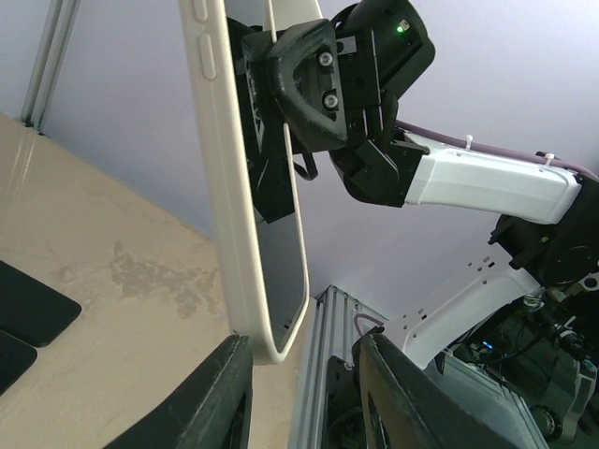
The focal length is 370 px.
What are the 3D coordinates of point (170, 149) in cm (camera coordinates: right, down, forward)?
(-26.7, -15.7, 74.9)

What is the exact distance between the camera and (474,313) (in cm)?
44.3

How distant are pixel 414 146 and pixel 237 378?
0.276m

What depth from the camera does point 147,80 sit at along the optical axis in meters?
0.703

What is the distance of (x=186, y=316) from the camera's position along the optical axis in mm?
540

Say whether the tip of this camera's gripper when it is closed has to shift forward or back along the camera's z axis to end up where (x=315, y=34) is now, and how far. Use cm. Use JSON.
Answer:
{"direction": "forward", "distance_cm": 7.6}

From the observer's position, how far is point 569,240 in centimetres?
36.9

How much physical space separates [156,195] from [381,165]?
0.617 meters

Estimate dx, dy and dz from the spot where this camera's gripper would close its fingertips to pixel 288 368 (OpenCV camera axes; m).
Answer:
(-0.020, 0.190, 0.477)

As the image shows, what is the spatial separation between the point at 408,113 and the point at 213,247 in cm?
44.7

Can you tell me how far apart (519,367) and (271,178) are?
3.205m

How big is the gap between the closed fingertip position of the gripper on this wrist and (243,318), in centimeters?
1.9

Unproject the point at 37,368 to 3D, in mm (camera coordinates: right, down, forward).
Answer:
(-273, 148, 375)

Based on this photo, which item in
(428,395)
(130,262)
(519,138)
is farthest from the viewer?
(519,138)

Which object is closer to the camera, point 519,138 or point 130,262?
point 130,262

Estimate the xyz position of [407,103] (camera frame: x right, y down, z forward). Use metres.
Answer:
(0.194, -0.222, 0.662)

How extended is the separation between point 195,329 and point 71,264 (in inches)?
7.58

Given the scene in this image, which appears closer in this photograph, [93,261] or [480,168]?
[480,168]

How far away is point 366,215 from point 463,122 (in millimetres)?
255

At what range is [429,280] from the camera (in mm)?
820

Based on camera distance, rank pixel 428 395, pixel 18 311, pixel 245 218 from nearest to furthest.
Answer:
pixel 428 395
pixel 245 218
pixel 18 311

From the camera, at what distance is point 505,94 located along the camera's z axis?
644mm

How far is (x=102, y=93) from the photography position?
720 millimetres

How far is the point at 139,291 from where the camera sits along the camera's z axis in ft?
1.740

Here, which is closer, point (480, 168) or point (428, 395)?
point (428, 395)

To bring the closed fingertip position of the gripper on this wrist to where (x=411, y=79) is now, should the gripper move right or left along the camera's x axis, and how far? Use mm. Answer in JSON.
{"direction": "right", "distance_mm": 85}

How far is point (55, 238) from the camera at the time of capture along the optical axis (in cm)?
51.9
